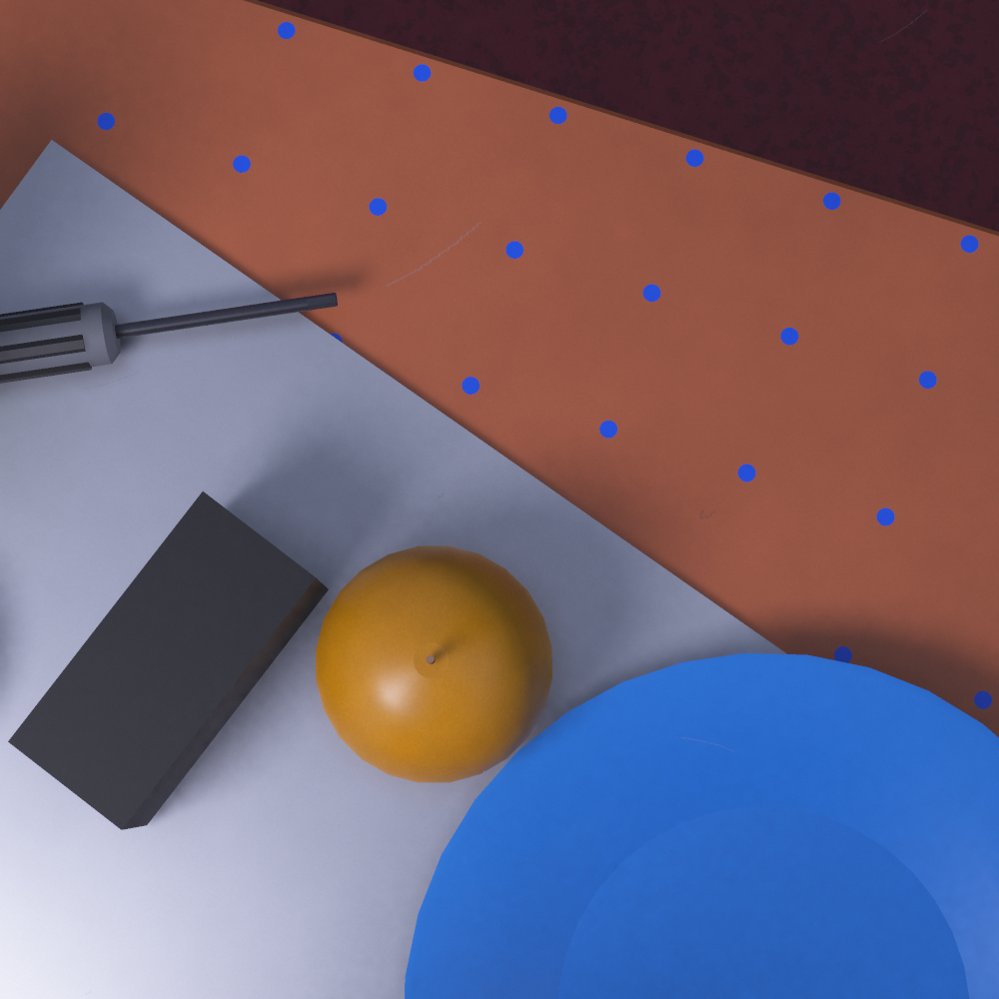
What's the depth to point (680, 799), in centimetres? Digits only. 89.6
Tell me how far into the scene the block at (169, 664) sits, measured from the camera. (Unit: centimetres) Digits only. 84.9
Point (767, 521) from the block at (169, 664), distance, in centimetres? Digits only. 21.2
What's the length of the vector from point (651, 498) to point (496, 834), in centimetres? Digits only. 12.8
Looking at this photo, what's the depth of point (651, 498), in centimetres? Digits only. 91.5
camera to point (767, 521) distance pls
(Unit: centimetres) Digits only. 91.4
